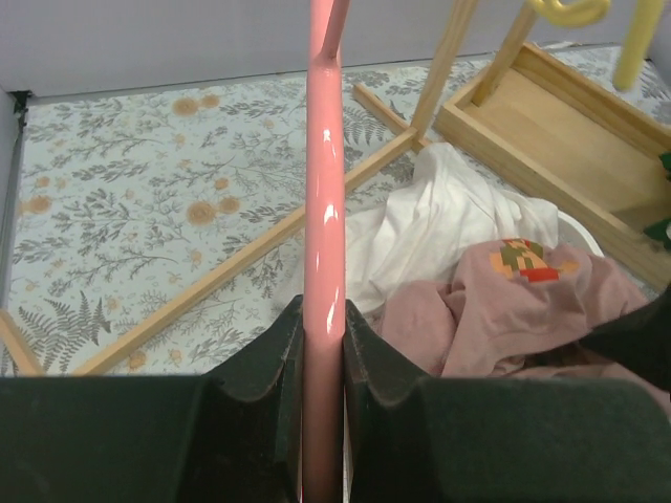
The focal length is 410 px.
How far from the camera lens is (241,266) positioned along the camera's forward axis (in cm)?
53.3

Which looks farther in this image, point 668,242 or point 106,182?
point 106,182

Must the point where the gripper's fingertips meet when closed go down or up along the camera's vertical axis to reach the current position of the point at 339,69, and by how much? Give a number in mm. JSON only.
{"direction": "up", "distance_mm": 77}

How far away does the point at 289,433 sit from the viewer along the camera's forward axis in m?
0.070

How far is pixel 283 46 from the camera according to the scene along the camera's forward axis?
0.681m

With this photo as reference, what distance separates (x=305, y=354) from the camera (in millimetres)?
108

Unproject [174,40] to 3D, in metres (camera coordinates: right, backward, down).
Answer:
(-0.237, -0.630, -0.333)

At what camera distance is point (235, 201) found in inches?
23.15

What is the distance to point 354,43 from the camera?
0.704 meters

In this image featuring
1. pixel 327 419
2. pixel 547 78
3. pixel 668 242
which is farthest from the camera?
pixel 547 78

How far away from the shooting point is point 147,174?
598 millimetres

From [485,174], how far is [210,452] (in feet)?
2.204

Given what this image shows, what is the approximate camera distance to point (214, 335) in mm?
505

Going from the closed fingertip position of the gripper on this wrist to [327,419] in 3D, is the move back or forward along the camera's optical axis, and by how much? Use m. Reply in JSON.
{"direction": "back", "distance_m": 0.047}

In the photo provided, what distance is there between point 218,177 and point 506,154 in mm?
425

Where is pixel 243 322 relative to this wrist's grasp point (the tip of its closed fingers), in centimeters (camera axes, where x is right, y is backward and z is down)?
(-10.3, -36.6, 6.6)

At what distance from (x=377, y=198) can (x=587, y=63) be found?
1.755 ft

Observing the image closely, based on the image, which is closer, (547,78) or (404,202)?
(404,202)

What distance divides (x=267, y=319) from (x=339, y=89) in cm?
41.9

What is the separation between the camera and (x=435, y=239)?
1.425ft

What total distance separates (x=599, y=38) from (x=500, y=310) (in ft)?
2.449

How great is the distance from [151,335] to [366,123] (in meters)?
0.451

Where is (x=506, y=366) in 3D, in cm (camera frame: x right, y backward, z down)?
(17.7, -40.2, 10.9)

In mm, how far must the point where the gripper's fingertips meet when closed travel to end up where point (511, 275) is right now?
326

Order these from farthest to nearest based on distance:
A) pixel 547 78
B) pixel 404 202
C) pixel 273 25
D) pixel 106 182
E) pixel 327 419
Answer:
pixel 547 78, pixel 273 25, pixel 106 182, pixel 404 202, pixel 327 419

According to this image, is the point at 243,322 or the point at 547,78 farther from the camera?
the point at 547,78

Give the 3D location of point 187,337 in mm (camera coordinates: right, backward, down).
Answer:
(-171, -502, 101)
